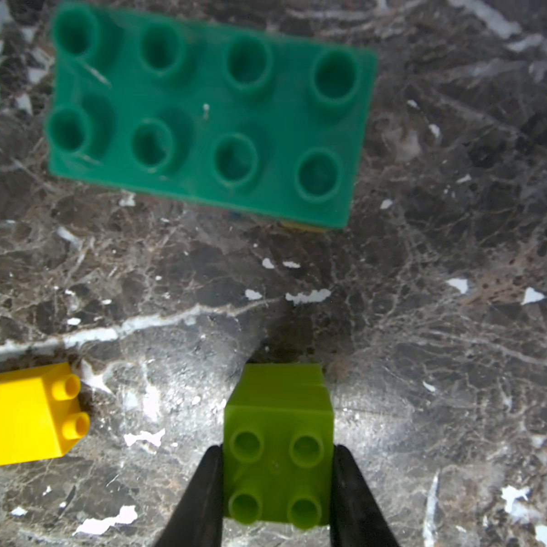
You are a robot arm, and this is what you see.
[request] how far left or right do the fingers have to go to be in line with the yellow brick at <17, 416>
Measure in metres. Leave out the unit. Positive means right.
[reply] -0.10
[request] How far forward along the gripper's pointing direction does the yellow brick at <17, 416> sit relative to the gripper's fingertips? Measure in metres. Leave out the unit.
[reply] 0.02
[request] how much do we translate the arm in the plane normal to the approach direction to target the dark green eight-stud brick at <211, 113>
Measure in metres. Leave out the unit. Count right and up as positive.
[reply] (-0.01, 0.09)
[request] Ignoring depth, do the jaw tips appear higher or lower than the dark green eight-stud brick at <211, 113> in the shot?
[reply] lower
